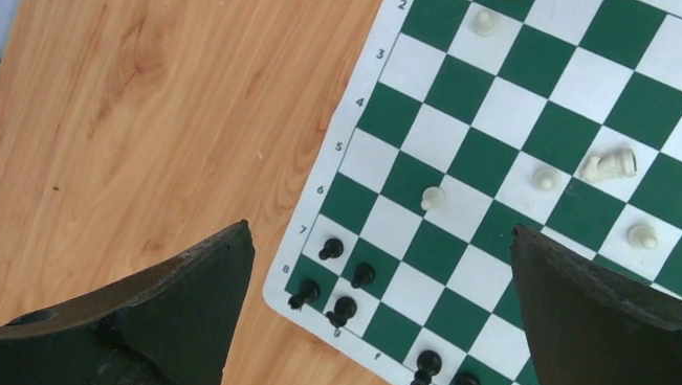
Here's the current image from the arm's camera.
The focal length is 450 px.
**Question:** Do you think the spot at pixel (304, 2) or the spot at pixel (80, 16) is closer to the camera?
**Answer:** The spot at pixel (304, 2).

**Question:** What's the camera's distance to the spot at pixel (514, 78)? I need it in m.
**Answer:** 0.286 meters.

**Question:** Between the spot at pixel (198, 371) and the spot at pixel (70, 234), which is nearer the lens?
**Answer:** The spot at pixel (198, 371).

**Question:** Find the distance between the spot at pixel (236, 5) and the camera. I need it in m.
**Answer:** 0.362 meters.

